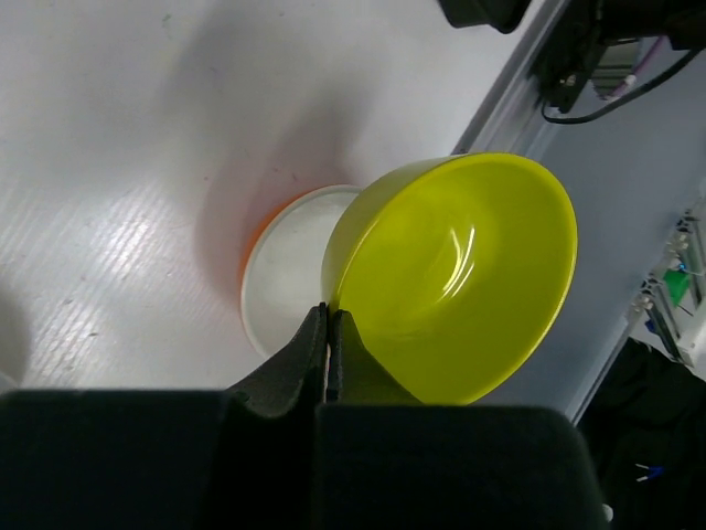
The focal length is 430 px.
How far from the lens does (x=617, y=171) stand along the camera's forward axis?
521mm

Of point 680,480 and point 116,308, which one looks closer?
point 116,308

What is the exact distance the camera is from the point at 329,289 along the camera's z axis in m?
0.149

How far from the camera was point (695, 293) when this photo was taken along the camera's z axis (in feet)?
2.782

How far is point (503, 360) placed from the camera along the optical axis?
197 millimetres

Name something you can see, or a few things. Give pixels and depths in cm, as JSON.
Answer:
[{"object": "lime green bowl", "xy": [458, 277], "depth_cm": 21.7}, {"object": "orange bowl", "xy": [289, 277], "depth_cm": 30.1}, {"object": "tabletop", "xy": [121, 167], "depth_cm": 22.1}]

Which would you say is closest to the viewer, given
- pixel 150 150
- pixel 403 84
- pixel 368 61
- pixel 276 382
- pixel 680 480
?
pixel 276 382

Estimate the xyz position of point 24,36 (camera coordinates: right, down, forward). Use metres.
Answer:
(-0.140, -0.099, 0.184)

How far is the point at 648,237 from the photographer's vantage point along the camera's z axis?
645 millimetres

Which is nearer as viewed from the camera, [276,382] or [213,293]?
[276,382]

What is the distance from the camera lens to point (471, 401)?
0.190m

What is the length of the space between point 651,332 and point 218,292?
2.788ft

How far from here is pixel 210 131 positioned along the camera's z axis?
24.0 centimetres

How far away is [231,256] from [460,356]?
152mm

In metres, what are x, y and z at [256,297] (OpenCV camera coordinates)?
(-0.062, 0.020, 0.285)

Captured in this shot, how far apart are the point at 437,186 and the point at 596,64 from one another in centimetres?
33.2

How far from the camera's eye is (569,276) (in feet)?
0.608

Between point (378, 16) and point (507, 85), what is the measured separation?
14.4 centimetres
